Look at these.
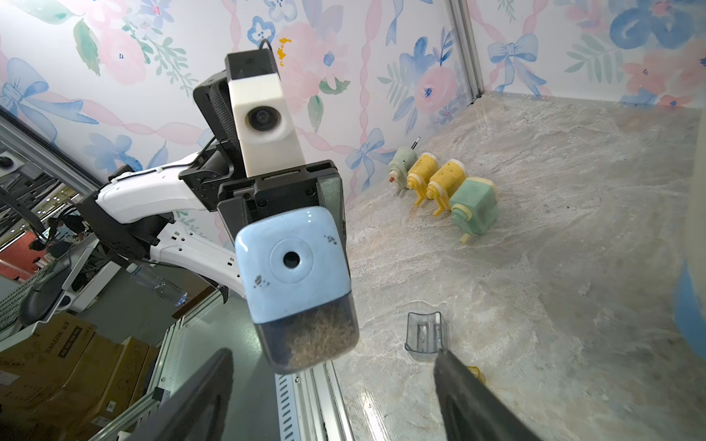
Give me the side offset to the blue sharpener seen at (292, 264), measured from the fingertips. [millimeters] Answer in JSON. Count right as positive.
{"right_mm": -24}

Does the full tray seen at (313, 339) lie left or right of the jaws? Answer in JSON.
{"answer": "left"}

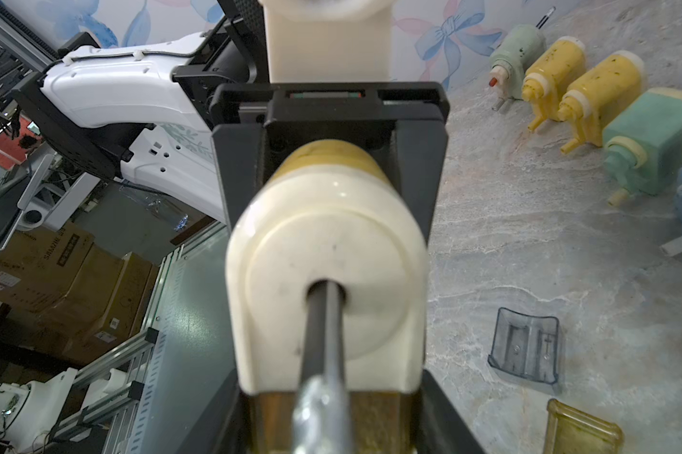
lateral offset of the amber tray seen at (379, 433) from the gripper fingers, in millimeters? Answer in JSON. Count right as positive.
{"right_mm": 9}

